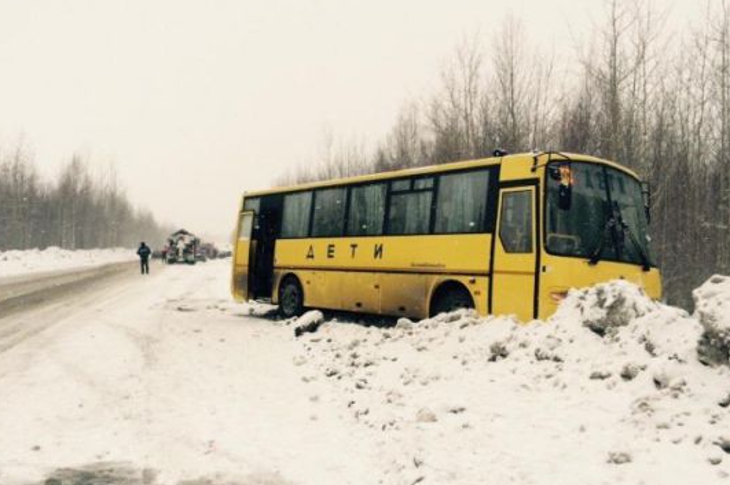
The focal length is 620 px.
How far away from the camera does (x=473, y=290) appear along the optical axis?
10.5 meters

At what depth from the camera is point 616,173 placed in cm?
1021

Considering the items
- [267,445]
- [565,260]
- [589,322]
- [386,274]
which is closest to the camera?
[267,445]

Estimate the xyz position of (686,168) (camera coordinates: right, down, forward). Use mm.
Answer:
(12217, -2820, 23184)

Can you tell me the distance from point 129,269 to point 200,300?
2290 centimetres

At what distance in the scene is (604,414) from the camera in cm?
524

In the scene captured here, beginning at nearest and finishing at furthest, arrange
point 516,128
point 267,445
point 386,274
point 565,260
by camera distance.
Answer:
point 267,445 → point 565,260 → point 386,274 → point 516,128

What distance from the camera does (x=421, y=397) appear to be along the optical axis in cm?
670

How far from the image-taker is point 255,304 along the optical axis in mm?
19803

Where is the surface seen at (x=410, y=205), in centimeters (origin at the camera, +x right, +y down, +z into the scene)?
(91, -75, 1240)

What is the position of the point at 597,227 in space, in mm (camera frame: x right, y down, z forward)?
(3662, -239, 9665)

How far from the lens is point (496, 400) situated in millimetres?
6135

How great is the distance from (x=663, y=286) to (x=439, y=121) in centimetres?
1373

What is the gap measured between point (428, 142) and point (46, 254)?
3715 cm

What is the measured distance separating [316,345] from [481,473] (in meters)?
6.61

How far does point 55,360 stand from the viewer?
911cm

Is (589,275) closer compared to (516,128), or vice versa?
(589,275)

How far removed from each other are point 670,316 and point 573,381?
1265 mm

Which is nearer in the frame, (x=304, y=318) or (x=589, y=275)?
(x=589, y=275)

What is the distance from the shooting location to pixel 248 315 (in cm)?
1649

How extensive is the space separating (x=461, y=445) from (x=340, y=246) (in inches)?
356

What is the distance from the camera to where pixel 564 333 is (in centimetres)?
709

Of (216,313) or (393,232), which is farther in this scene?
(216,313)
